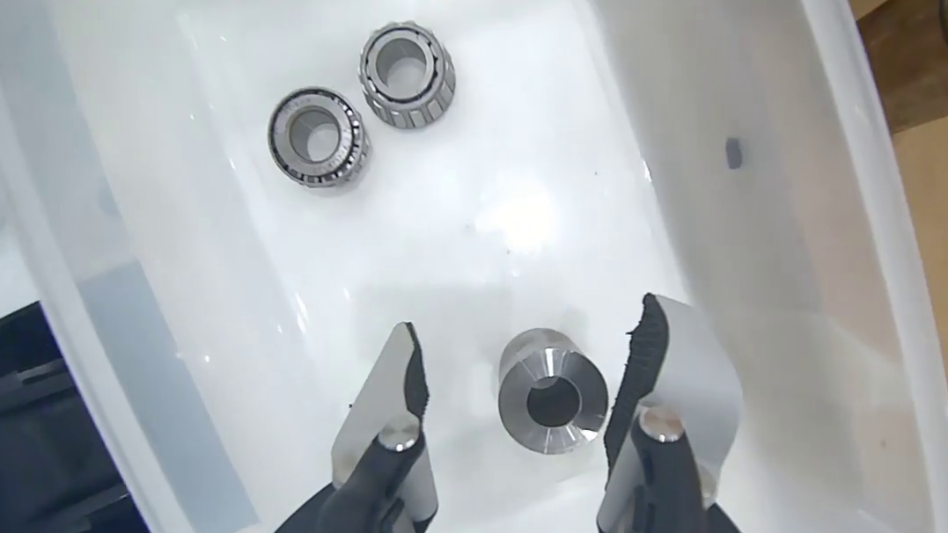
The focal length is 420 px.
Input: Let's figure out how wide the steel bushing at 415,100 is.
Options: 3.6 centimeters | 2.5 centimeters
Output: 3.6 centimeters
